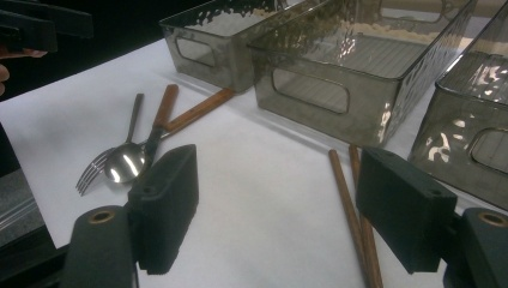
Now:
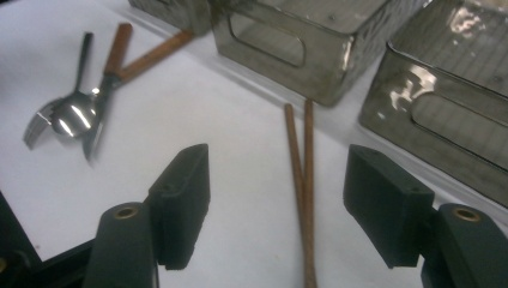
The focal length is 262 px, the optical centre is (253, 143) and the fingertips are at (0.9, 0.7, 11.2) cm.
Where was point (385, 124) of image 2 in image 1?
[439, 166]
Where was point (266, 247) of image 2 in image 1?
out of view
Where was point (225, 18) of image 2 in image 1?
[268, 74]
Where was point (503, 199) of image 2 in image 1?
out of view
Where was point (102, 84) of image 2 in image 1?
[151, 136]
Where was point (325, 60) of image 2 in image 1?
[369, 106]
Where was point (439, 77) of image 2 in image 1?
[498, 111]
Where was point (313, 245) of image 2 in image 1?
out of view
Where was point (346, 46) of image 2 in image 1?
[391, 91]
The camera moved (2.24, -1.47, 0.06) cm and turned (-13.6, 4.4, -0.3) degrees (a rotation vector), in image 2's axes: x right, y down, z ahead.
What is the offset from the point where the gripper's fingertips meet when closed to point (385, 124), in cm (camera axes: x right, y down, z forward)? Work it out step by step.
Same point in image 1: (439, 166)
Lens distortion: small, but the shift is too small to rely on once the turn is undone
Estimated depth ≈ 20.5 cm
Right of the camera = (x - centre x) * depth / focal length = (385 - 253) * 20.5 / 262 = 10.3 cm
Down from the camera = (y - centre y) * depth / focal length = (124 - 143) * 20.5 / 262 = -1.5 cm
From the fingertips = (right, down, depth) - fingertips = (10.3, -1.5, 20.5) - (0.9, 0.7, 11.2) = (9.4, -2.2, 9.3) cm
Between the fingers? no
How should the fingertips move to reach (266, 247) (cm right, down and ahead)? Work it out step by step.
Same point in image 1: out of view, so can't triangulate
Estimated depth ≈ 17.7 cm
Right of the camera = (x - centre x) * depth / focal length = (266 - 253) * 17.7 / 262 = 0.9 cm
Down from the camera = (y - centre y) * depth / focal length = (247 - 143) * 17.7 / 262 = 7.0 cm
From the fingertips = (right, down, depth) - fingertips = (0.9, 7.0, 17.7) - (0.9, 0.7, 11.2) = (0.0, 6.3, 6.5) cm
Between the fingers? no
